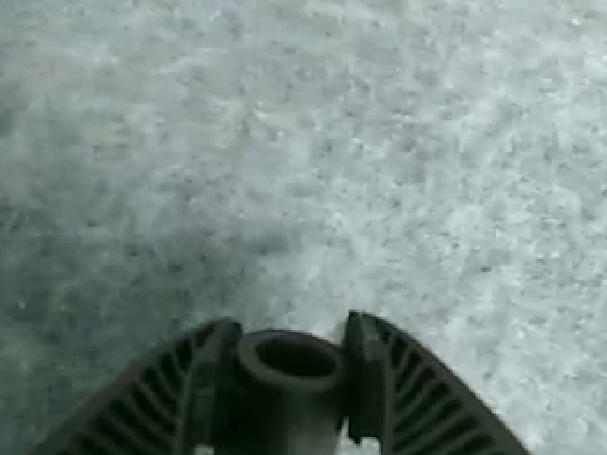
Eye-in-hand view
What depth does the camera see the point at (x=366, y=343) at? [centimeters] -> 11.7
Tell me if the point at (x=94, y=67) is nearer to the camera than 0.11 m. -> No.
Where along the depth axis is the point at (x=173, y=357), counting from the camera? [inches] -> 4.5
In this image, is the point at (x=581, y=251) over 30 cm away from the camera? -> No.
